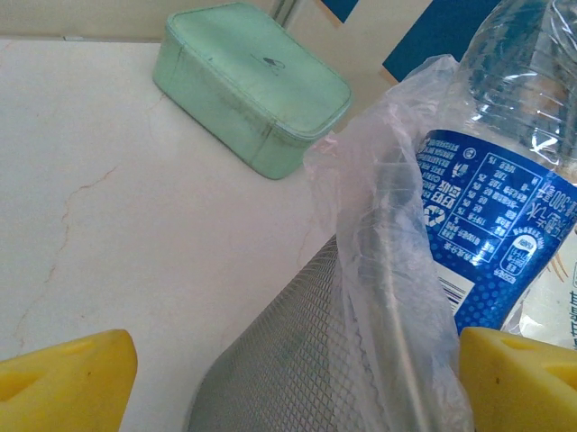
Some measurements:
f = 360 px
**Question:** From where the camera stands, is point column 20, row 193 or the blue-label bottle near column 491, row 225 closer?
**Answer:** The blue-label bottle near column 491, row 225

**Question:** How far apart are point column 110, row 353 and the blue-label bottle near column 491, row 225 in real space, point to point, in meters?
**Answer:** ~0.113 meters

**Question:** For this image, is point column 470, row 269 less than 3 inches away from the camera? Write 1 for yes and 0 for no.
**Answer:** 0

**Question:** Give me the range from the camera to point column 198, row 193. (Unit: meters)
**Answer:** ~0.437 meters

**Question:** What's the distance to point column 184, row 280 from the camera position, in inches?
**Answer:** ~14.4 inches

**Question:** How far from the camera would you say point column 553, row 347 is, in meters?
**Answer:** ~0.076 meters

